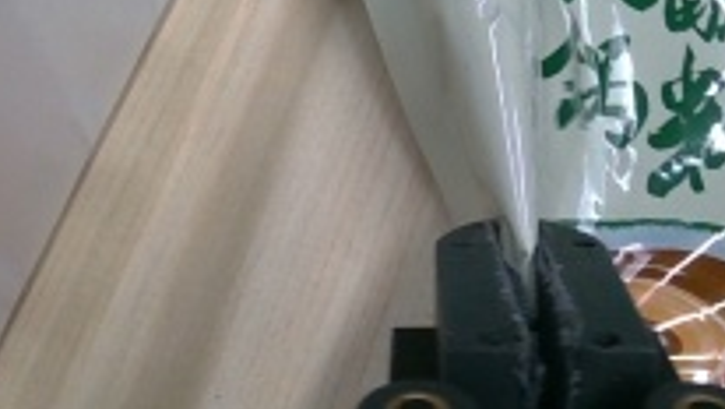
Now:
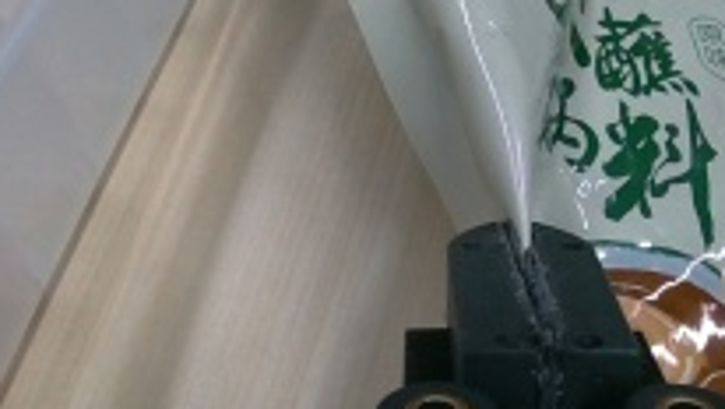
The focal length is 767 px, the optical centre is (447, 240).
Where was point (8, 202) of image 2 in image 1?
[57, 35]
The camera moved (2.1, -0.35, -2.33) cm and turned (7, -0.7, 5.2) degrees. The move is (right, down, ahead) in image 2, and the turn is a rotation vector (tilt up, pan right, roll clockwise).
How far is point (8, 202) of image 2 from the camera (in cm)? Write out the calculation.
Same point in image 1: (57, 35)
Lens distortion: small
Corrected for the turn = (57, 35) rotated by (-7, 0.7, -5.2) degrees = (65, 168)
Parallax in x = 65 - 8 = 57 px
Pixels from centre = 65 - 447 = -382 px
Depth = (focal length * move right - pixels from centre * move ahead) / parallax = (767 * 2.1 - (-382) * (-2.33)) / 57 = (1610.7 - 890.06) / 57 = 720.64 / 57 = 12.6 cm
